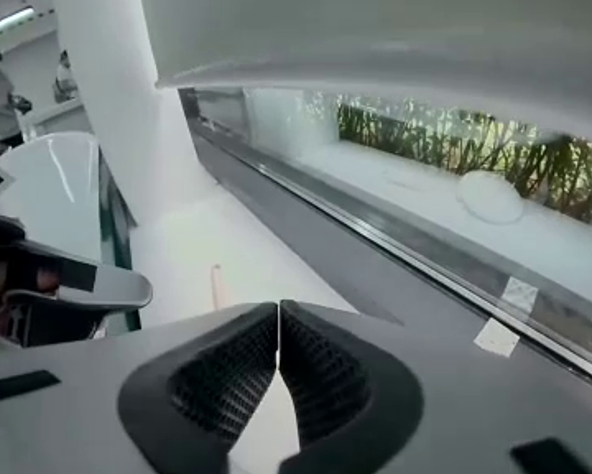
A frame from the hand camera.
Prompt: Estimate the true distance between the spot at pixel (234, 381) and the spot at pixel (234, 390).
Response: ~5 mm.

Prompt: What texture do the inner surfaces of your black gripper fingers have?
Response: A bumpy, grid-like texture

Prompt: Say which is nearer to the lens: the spot at pixel (309, 367) or the spot at pixel (263, 270).
Response: The spot at pixel (309, 367).

Prompt: the depth at the small stick at (216, 285)?
Response: ~384 mm.

Prompt: From the spot at pixel (380, 306), how far is the small stick at (216, 285)?
Response: ~242 mm.

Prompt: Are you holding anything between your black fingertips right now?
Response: No, your fingertips are closed together with nothing visible held between them.

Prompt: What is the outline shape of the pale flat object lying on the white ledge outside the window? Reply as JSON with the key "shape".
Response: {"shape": "round"}

